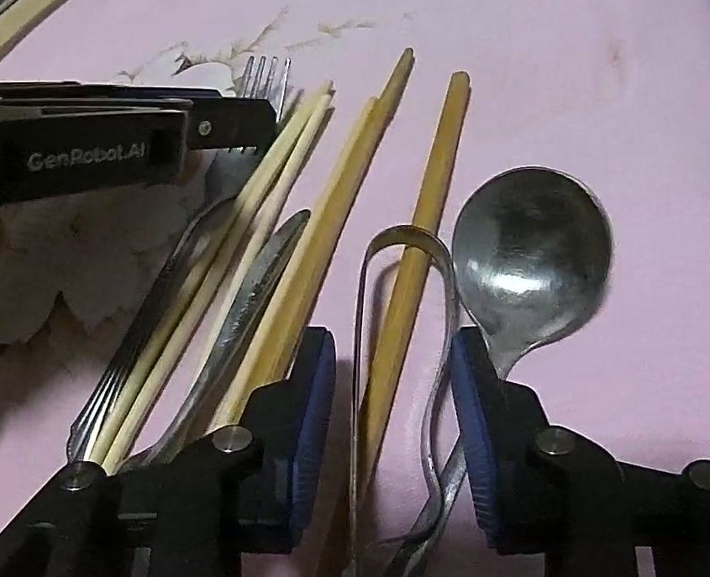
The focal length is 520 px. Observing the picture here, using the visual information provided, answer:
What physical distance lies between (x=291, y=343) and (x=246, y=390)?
19 mm

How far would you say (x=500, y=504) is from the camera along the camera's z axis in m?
0.073

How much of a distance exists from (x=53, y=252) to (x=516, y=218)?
6.78 inches

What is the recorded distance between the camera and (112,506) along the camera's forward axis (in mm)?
71

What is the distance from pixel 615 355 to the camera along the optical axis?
0.421ft

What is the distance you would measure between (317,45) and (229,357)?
15.7 cm

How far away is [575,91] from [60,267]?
0.216m

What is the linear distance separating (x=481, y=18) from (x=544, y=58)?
0.043m

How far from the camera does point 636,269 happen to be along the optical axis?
14.0 centimetres

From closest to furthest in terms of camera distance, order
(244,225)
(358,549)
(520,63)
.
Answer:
(358,549), (244,225), (520,63)

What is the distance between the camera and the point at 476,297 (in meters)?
0.129

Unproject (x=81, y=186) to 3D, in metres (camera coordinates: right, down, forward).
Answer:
(-0.064, -0.021, 0.106)

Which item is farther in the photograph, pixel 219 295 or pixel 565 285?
pixel 219 295

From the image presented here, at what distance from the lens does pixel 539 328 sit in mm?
126

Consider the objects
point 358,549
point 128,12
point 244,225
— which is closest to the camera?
point 358,549

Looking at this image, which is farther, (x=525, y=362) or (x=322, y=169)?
(x=322, y=169)

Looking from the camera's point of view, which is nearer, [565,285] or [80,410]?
[565,285]

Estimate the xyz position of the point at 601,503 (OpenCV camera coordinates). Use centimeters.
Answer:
(3.5, 3.3, 6.5)

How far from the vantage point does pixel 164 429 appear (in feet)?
0.469

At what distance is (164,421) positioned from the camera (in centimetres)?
14.5

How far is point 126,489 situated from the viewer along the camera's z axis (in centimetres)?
7.6

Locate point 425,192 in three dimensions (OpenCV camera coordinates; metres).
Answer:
(0.023, -0.031, 0.165)

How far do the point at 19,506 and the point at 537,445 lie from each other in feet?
0.515
